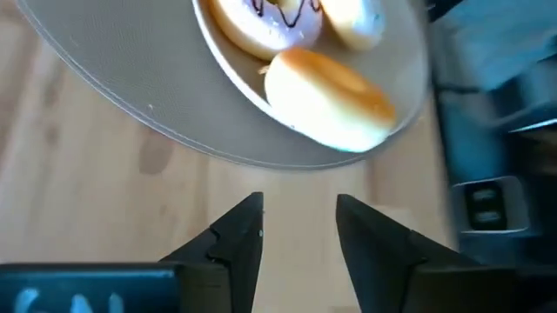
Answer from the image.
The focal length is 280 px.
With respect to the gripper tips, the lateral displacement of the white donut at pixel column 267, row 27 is 1.9 cm left.
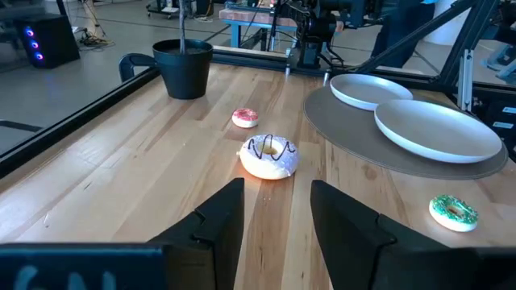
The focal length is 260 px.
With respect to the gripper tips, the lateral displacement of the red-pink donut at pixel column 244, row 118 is 4.0 cm left.
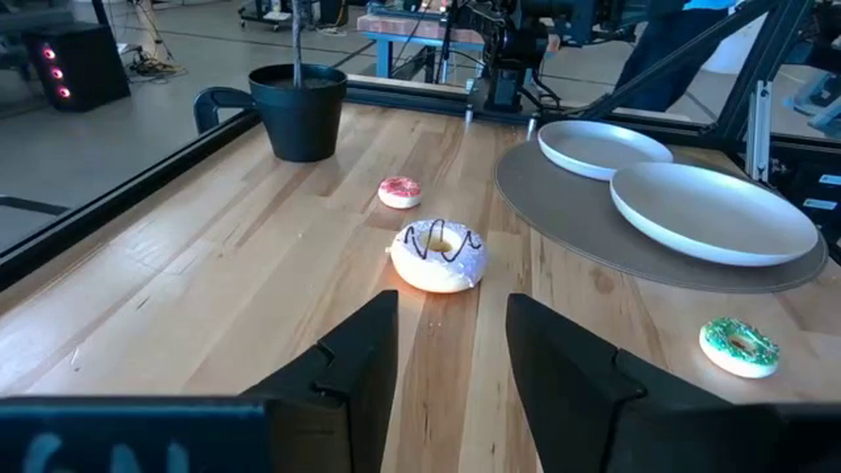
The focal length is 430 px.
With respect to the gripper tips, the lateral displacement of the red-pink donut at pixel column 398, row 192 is 4.0 cm left.
